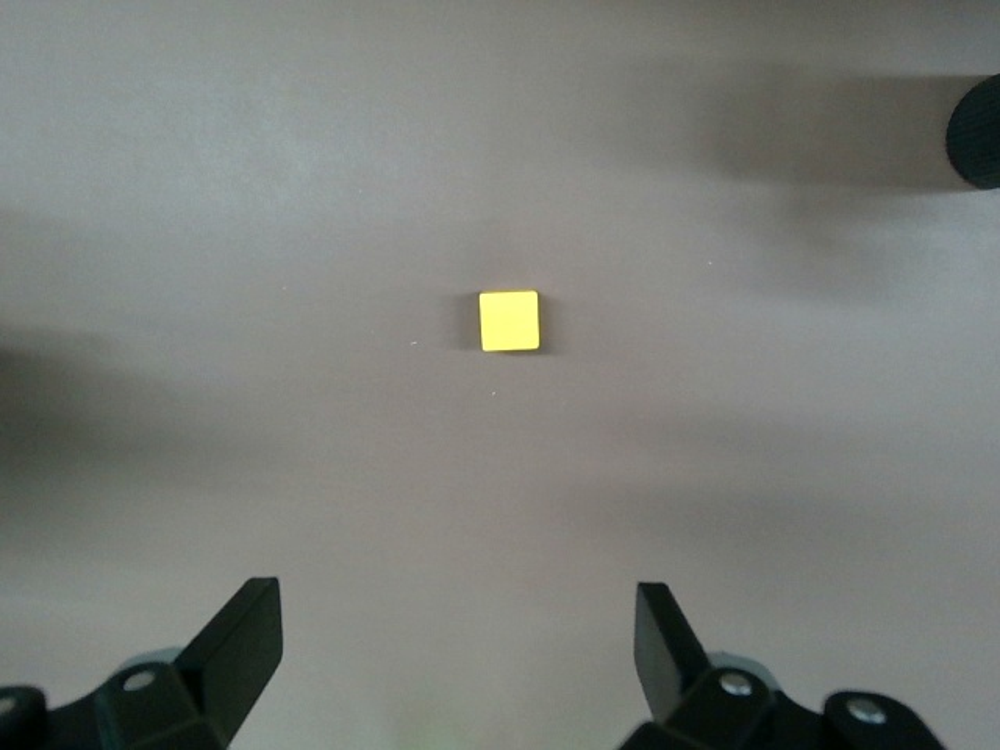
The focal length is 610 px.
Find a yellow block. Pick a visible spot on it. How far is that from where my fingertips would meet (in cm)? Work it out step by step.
Where the fingertips would meet: pixel (464, 597), depth: about 16.4 cm
Yellow block: pixel (508, 313), depth: about 51.4 cm
Forward = object depth - fingertip depth = 51.4 - 16.4 = 35.0 cm
Right of the fingertips: about 1.5 cm
Down from the fingertips: about -11.4 cm
Straight-line distance = sqrt(forward^2 + right^2 + down^2) = sqrt(35.0^2 + 1.5^2 + (-11.4)^2) = 36.8 cm
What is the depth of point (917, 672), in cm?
63.5
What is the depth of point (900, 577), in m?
0.614
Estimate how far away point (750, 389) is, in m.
0.578
